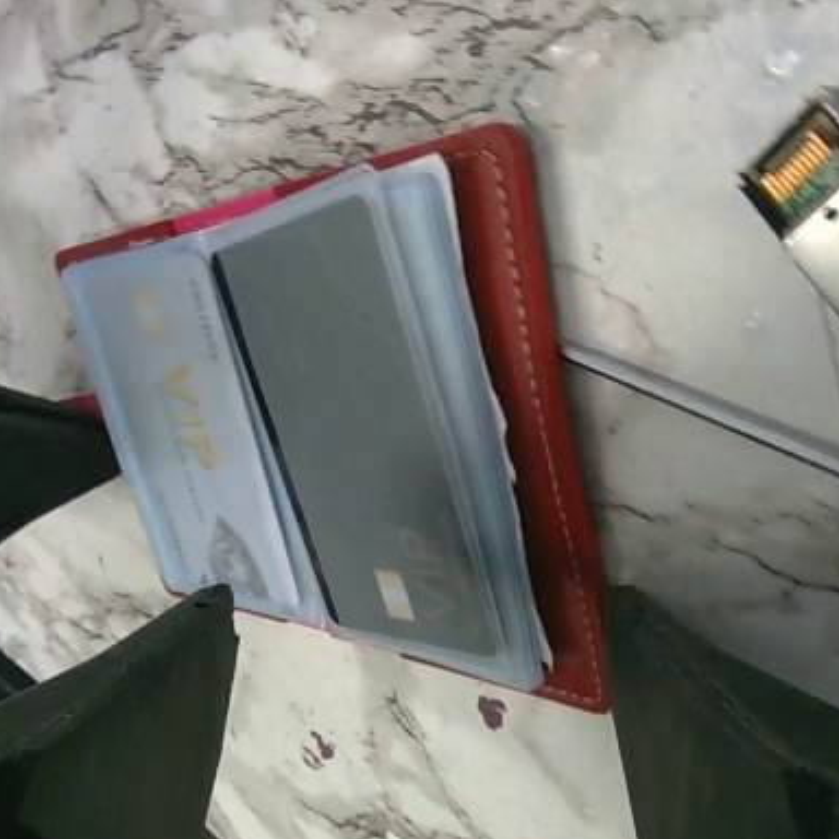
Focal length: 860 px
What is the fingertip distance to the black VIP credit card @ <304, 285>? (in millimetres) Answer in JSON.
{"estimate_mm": 62}

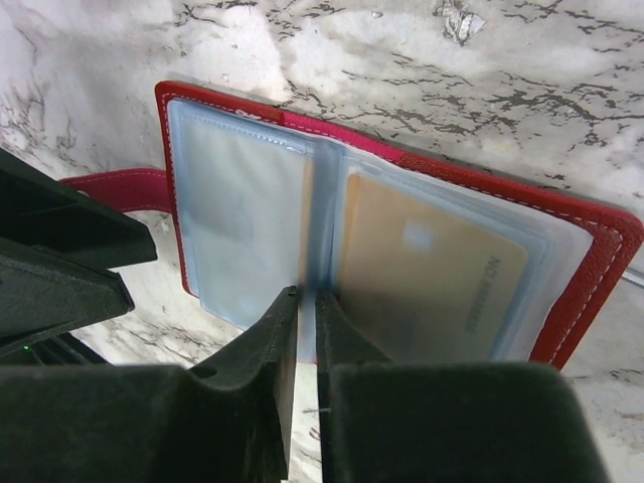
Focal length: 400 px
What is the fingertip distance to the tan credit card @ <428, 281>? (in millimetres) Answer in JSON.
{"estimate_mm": 51}

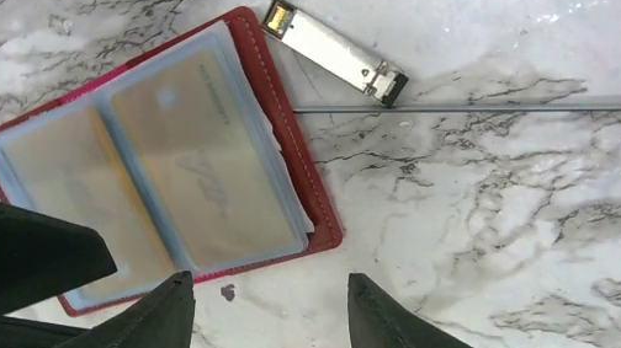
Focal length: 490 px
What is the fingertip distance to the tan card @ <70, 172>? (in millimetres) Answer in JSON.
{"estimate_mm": 126}

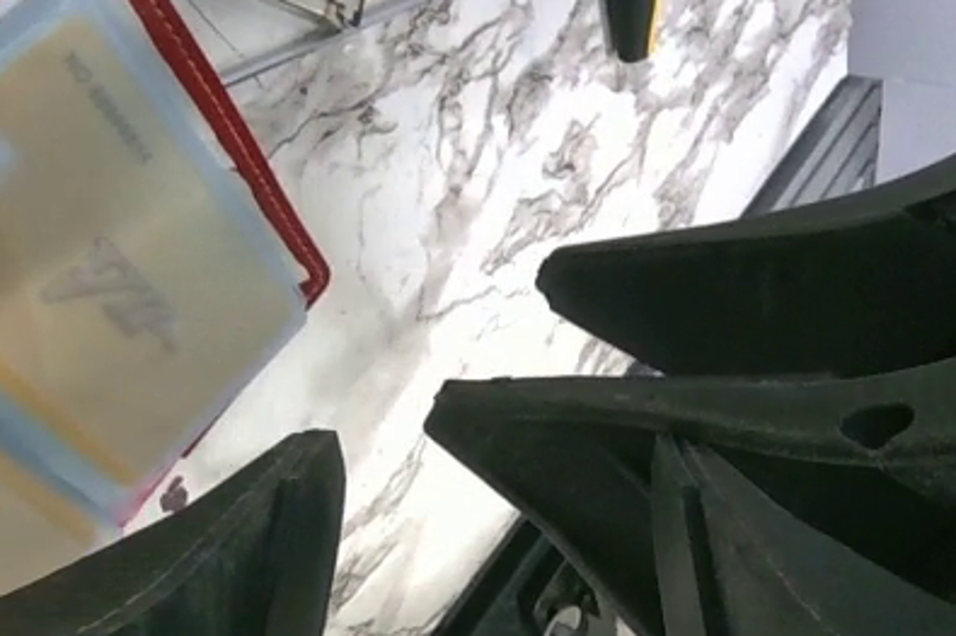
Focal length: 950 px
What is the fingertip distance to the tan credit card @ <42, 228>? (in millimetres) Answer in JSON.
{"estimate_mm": 92}

